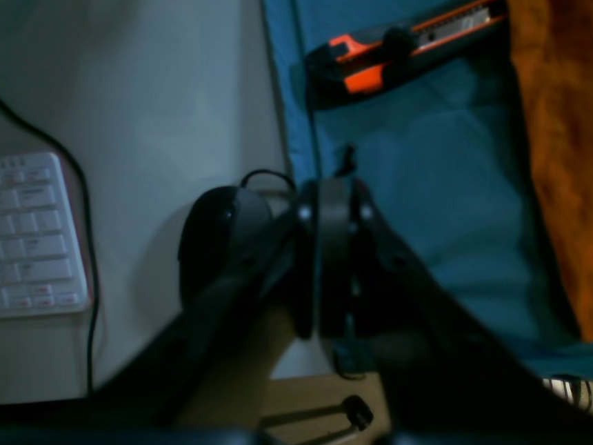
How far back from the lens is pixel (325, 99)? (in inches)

~10.4 in

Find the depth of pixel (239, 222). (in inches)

~9.9 in

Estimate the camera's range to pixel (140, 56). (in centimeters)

~29.1 cm

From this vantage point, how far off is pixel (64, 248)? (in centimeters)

~29.5 cm

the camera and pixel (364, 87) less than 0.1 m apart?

no

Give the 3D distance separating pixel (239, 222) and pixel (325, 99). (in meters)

~0.105 m

